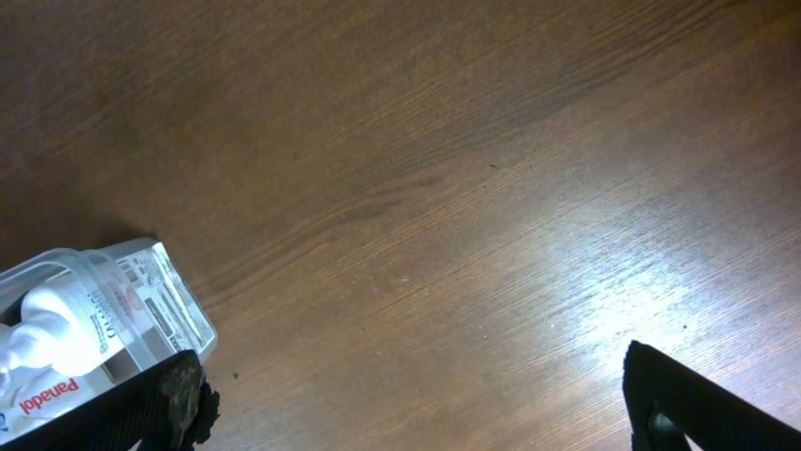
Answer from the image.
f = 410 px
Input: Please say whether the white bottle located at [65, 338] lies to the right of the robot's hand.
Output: no
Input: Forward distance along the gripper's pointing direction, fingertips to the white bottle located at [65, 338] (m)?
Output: 0.120m
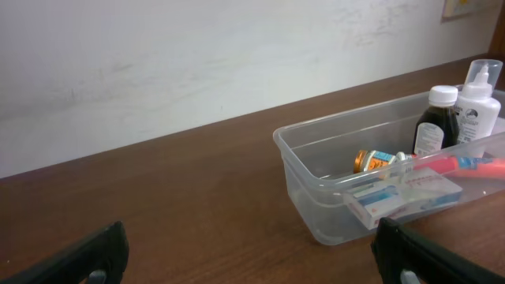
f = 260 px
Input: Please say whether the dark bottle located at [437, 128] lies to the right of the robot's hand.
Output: yes
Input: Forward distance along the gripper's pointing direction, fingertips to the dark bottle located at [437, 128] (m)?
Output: 0.255m
